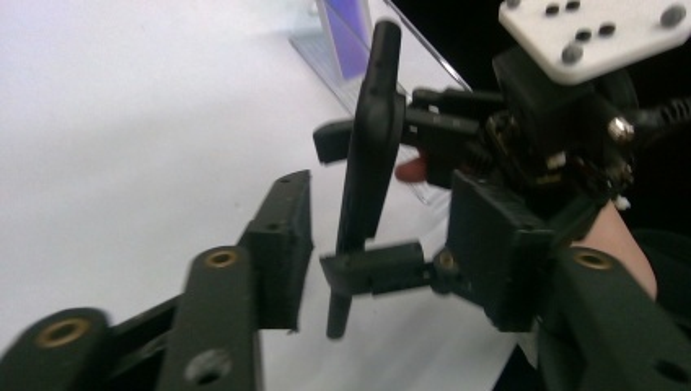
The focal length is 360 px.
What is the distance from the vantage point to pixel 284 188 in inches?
3.90

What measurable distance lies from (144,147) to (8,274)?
0.115 m

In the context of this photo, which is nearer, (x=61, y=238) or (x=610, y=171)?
(x=610, y=171)

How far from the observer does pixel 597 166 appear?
14.5 cm

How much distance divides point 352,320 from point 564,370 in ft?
0.733

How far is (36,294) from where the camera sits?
0.201 meters

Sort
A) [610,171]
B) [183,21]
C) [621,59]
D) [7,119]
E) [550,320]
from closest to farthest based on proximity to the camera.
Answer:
[550,320] → [621,59] → [610,171] → [7,119] → [183,21]

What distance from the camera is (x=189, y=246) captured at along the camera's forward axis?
0.820ft

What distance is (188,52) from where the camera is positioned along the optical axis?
1.104ft

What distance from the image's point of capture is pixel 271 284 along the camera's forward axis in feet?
0.257

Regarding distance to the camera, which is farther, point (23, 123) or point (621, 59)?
point (23, 123)

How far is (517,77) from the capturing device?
0.155 meters

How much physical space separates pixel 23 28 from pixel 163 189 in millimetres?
174

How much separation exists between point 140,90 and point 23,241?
145mm

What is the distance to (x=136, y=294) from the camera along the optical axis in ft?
0.728

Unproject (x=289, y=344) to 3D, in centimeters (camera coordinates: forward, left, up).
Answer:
(24.7, 3.9, -10.4)

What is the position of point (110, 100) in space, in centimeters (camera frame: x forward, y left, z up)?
(27.9, 18.7, 7.6)
